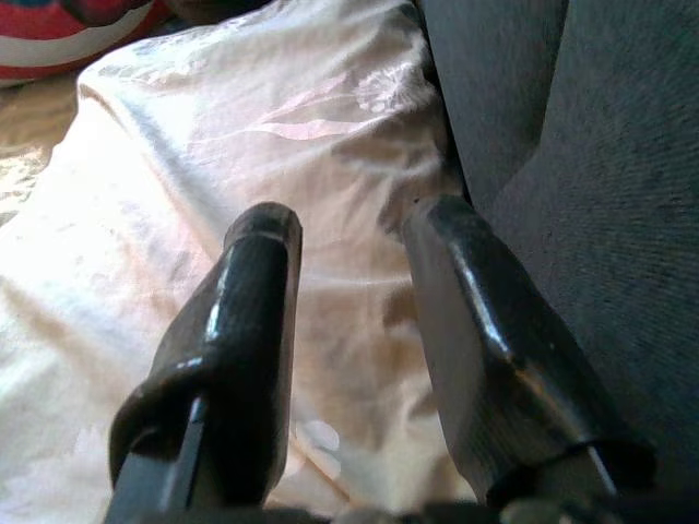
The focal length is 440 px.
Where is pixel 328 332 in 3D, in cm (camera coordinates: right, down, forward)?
(-0.9, 3.5, 20.0)

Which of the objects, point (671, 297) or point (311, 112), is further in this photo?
point (311, 112)

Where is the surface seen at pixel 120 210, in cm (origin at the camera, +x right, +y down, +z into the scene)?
(-14.6, -2.9, 27.9)

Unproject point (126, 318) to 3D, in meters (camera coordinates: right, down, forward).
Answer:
(-0.115, 0.033, 0.225)

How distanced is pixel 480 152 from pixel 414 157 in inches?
1.61

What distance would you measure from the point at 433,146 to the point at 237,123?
13.7cm

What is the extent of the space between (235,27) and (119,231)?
0.722 feet

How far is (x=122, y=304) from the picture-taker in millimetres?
232

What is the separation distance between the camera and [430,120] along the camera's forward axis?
11.33 inches

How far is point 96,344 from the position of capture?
0.716 feet

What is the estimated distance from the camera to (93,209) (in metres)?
0.286

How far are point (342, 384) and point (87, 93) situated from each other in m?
0.381

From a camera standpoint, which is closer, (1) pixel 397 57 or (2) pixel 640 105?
(2) pixel 640 105

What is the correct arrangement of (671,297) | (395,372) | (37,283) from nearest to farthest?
1. (671,297)
2. (395,372)
3. (37,283)

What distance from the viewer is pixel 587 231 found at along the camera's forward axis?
0.144m

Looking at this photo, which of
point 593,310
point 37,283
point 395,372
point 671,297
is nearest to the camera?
point 671,297

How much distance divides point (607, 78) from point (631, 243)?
0.048m

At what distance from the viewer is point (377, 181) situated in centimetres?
25.1

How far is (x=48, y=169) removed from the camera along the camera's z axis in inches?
13.17

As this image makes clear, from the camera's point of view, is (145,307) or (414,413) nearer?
(414,413)

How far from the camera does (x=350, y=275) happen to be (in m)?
0.217

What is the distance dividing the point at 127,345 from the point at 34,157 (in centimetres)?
49.4

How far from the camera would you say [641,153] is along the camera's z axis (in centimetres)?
11.3
